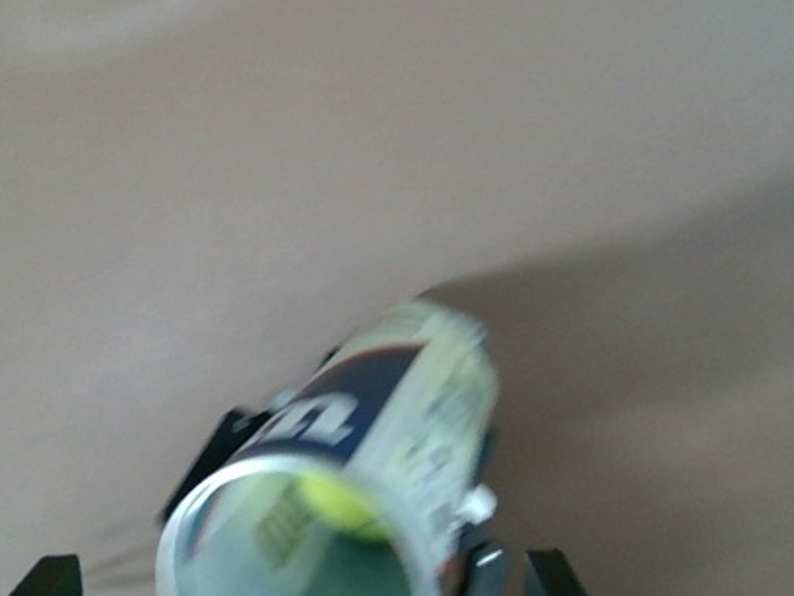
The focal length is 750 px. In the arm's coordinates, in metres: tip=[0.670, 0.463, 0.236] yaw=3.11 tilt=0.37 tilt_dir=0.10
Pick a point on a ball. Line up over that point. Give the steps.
Ball: at (321, 509)
Where the gripper would land: (375, 479)
Gap right in the image ≈ -0.036 m
Gap up in the image ≈ -0.035 m
Image right, in the arm's axes = (cos(yaw), sin(yaw)) = (cos(3.11), sin(3.11)) = (-1.000, 0.032)
Image up, in the arm's axes = (-sin(yaw), cos(yaw)) = (-0.032, -1.000)
Move = gap right * image right + gap up * image up = -0.036 * (-1.000, 0.032) + (-0.035) * (-0.032, -1.000) = (0.037, 0.034) m
Goal = tip + move = (0.670, 0.463) + (0.037, 0.034) = (0.707, 0.497) m
Length of the move = sqrt(0.037^2 + 0.034^2) = 0.050 m
Lined up already (within 0.02 m)? 0.050 >= 0.02, so no
